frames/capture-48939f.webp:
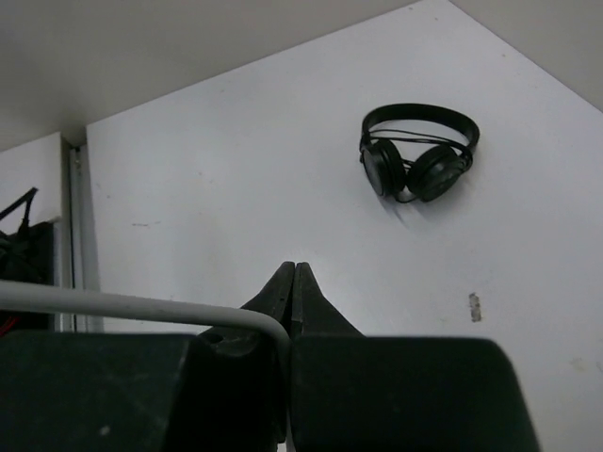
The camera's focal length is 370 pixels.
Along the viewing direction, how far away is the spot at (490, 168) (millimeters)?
469 mm
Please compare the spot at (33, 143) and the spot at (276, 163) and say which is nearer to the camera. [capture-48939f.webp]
The spot at (276, 163)
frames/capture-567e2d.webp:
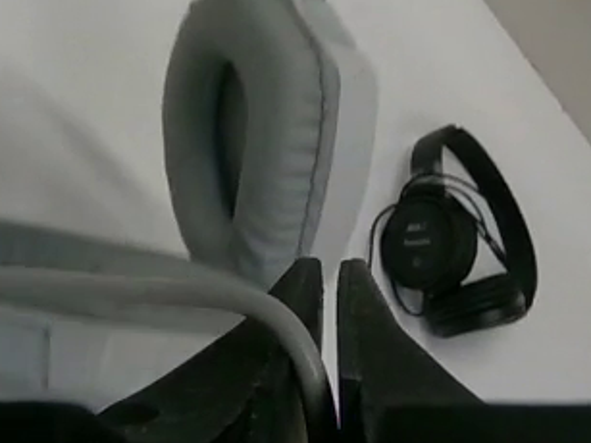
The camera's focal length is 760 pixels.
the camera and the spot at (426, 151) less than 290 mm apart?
No
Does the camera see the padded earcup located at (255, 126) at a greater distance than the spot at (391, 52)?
No
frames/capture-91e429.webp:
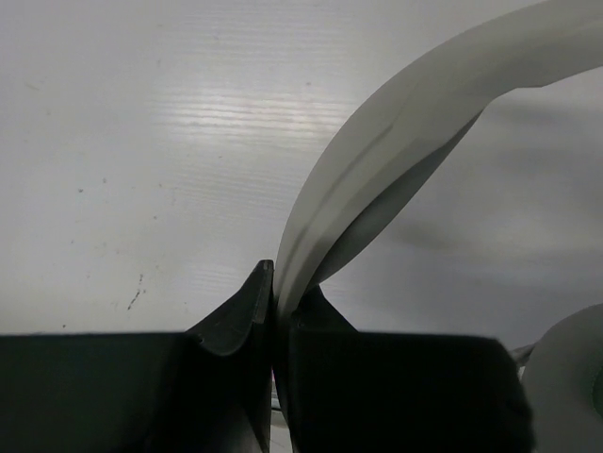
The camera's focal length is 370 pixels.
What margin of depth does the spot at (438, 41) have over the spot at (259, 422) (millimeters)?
182 mm
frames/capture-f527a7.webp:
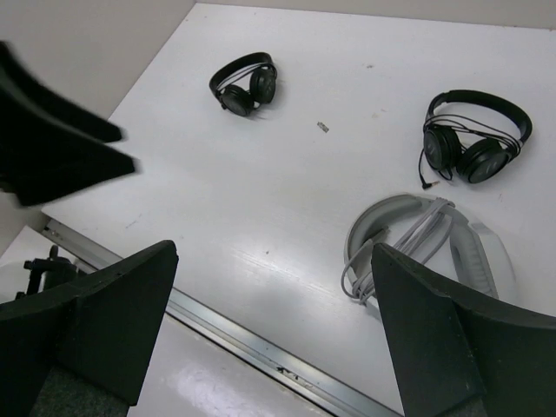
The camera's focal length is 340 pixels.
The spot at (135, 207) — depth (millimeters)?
697 mm
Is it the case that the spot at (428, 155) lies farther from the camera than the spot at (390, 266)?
Yes
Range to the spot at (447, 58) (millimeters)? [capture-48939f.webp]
596 mm
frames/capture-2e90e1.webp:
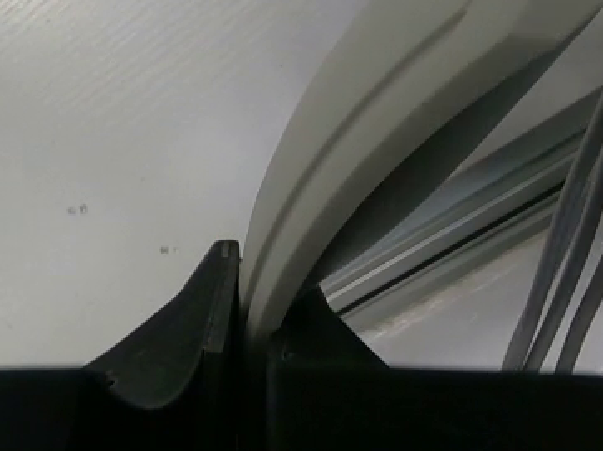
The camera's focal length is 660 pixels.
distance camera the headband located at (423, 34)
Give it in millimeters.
81 mm
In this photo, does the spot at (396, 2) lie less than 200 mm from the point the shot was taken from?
Yes
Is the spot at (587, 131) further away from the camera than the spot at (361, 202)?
Yes
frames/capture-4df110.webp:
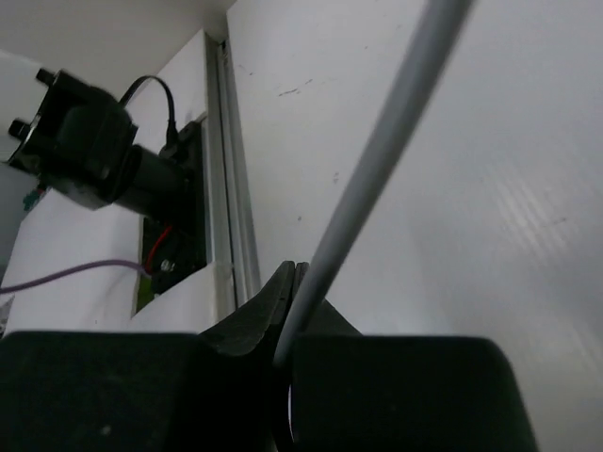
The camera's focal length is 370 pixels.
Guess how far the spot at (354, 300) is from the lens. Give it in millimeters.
223 mm
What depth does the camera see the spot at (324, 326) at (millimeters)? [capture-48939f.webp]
82 mm
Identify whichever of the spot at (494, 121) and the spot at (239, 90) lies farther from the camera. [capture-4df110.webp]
The spot at (239, 90)
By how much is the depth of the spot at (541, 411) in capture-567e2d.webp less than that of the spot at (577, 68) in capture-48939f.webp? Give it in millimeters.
467 mm
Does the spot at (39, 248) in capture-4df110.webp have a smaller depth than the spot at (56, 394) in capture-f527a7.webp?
No
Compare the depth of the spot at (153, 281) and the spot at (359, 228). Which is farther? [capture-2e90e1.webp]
The spot at (153, 281)
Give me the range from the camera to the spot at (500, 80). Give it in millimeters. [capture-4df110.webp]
218 mm
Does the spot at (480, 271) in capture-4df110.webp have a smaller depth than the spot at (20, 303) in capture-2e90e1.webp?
Yes
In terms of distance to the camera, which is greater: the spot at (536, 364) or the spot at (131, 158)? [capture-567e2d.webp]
The spot at (536, 364)
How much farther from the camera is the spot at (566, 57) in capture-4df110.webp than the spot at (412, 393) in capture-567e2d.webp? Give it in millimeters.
118 mm
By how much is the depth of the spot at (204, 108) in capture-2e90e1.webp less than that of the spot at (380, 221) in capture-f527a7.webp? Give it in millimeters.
269 mm
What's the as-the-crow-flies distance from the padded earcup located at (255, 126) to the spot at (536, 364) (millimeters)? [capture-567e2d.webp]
464 mm
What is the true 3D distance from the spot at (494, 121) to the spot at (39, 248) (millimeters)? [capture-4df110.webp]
730 mm
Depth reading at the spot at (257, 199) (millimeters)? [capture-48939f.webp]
494 mm
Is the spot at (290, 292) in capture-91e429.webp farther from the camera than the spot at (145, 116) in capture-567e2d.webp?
No
